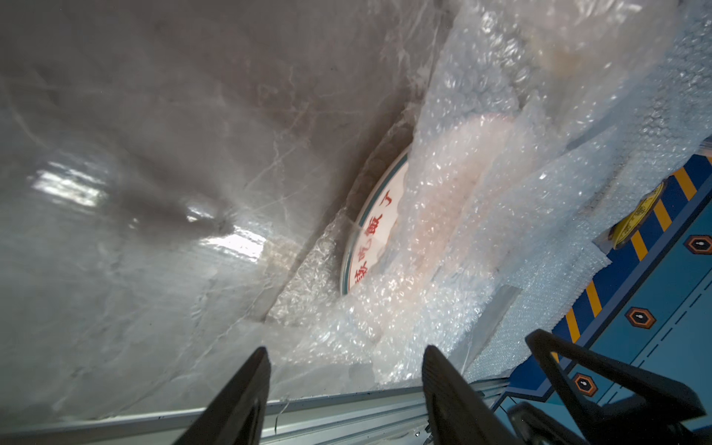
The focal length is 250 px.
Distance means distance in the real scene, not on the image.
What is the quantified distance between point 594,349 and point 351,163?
84.1 centimetres

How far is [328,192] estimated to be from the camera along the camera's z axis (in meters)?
0.135

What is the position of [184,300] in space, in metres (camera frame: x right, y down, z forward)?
(-0.080, 0.037, 0.122)

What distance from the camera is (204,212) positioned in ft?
0.358

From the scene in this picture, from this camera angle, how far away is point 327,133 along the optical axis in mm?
121

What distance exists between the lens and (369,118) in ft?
0.421

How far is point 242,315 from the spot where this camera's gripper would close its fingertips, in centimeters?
7.7

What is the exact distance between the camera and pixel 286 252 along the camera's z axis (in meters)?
0.139

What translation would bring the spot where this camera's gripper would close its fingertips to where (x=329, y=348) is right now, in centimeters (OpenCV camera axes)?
(-1.5, 4.5, 10.1)

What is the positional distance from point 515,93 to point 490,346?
388mm

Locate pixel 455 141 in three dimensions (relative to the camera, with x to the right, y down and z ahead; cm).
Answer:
(6.7, -4.5, 15.5)

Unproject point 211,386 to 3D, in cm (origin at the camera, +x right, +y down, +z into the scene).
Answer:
(-8.5, 9.8, 15.5)

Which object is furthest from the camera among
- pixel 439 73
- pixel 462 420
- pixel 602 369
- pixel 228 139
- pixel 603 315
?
pixel 603 315

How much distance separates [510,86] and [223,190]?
0.580 ft

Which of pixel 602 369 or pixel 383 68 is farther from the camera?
pixel 602 369

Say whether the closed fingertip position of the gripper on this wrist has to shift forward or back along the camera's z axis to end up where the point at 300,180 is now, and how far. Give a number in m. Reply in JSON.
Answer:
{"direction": "forward", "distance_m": 0.029}

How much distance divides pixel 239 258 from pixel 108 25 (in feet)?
0.299

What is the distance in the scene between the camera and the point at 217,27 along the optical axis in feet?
0.281

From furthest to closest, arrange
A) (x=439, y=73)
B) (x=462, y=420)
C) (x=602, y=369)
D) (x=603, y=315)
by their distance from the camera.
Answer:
(x=603, y=315) → (x=602, y=369) → (x=439, y=73) → (x=462, y=420)

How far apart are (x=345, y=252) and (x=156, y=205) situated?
3.87 inches

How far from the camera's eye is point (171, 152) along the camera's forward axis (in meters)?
0.094

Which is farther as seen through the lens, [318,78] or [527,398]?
[527,398]

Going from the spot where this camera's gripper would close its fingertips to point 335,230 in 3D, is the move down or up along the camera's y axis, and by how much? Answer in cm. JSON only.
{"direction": "up", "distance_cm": 4.4}

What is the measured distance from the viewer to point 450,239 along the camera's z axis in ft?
0.637

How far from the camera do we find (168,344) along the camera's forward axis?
12.8 centimetres

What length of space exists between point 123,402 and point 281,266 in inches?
4.06
